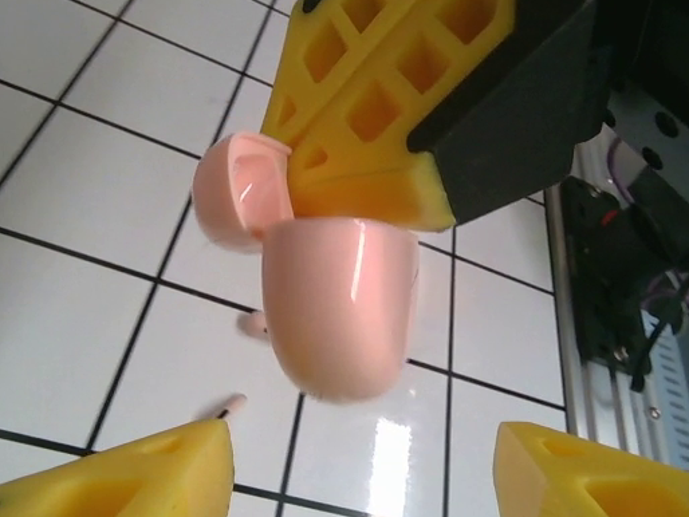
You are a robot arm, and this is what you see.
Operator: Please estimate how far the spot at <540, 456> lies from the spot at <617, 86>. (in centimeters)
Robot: ~8.8 cm
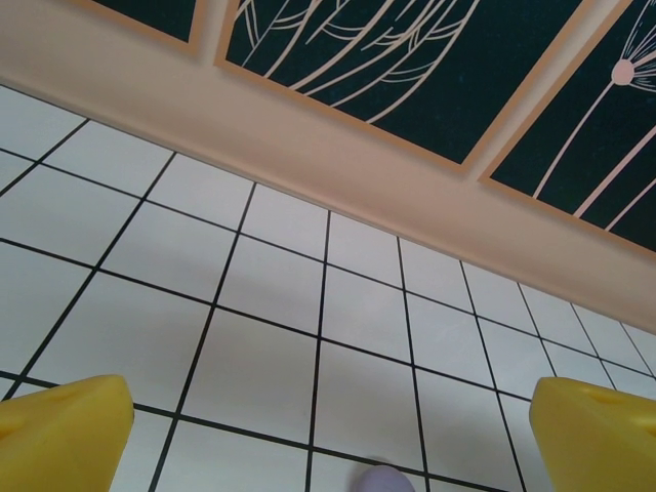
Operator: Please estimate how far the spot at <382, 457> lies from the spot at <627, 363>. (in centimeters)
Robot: ~44.7 cm
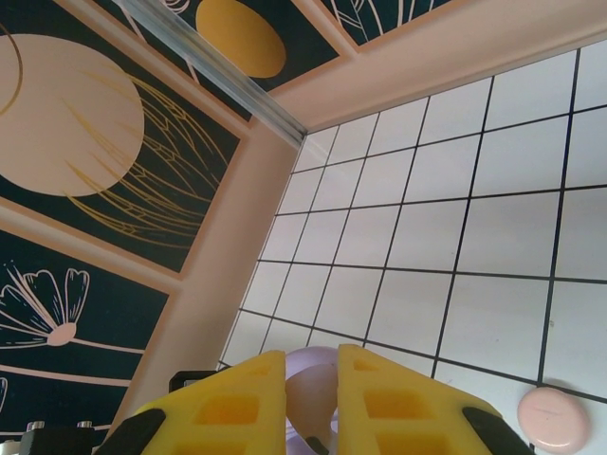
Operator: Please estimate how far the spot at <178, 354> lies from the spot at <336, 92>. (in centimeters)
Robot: ~58.4 cm
